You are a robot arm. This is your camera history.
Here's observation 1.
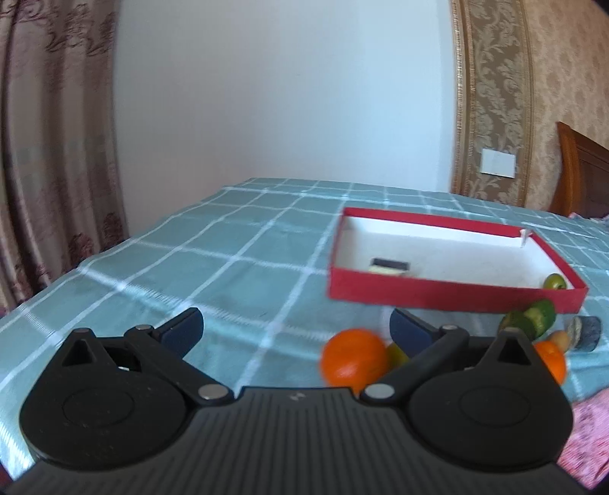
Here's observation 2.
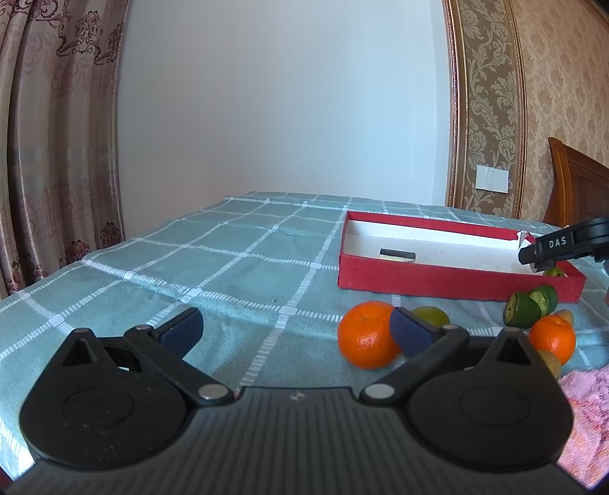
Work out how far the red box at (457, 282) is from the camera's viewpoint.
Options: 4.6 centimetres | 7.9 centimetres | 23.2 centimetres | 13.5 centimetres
23.2 centimetres
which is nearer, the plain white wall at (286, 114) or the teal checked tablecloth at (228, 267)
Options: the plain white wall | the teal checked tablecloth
the teal checked tablecloth
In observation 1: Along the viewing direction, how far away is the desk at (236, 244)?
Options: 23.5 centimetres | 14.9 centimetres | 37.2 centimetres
37.2 centimetres
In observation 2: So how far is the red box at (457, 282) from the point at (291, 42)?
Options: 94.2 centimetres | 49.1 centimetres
94.2 centimetres
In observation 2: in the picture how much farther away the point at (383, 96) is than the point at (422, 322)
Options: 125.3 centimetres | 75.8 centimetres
75.8 centimetres
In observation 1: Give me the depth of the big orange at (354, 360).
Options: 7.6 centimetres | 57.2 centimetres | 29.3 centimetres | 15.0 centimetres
15.0 centimetres
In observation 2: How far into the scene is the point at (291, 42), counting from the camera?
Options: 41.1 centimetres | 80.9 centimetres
80.9 centimetres
